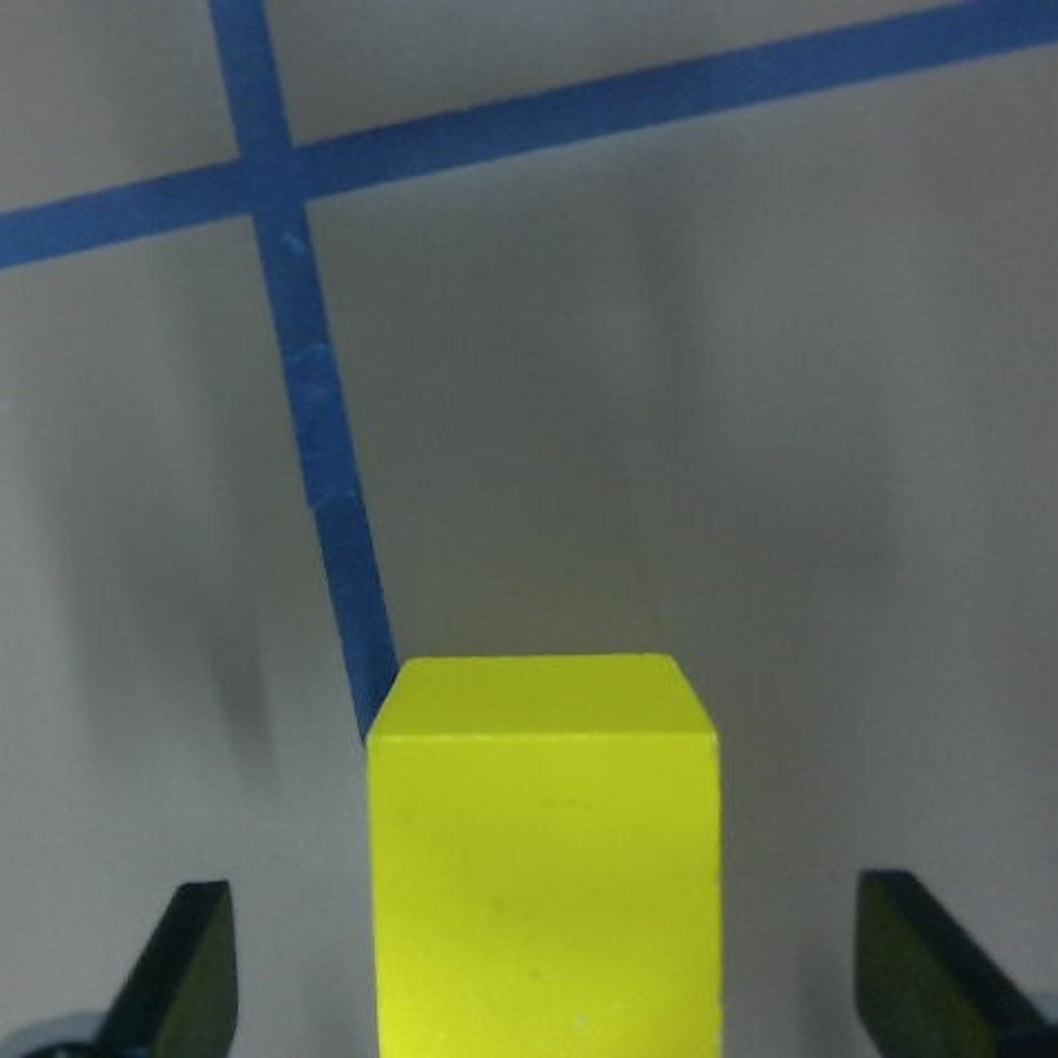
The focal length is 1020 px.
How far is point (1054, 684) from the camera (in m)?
0.181
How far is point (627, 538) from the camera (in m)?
0.184
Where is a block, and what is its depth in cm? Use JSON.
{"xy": [545, 787], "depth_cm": 13.7}
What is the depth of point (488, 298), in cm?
18.1
